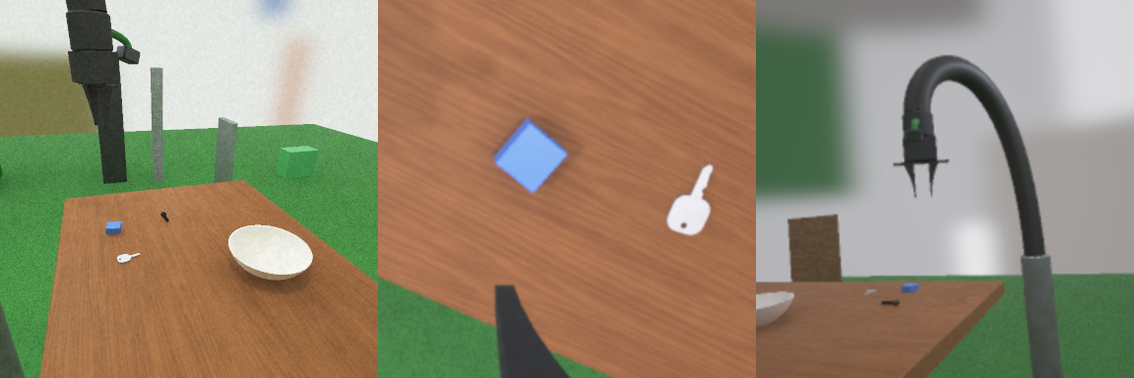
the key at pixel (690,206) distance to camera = 14.4 in.
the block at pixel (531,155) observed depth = 12.9 in.
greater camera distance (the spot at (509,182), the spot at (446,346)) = The spot at (446,346).
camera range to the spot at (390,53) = 12.3 in.
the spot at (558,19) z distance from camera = 12.7 in.
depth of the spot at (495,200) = 13.7 in.
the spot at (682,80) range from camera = 13.6 in.
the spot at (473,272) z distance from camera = 14.1 in.
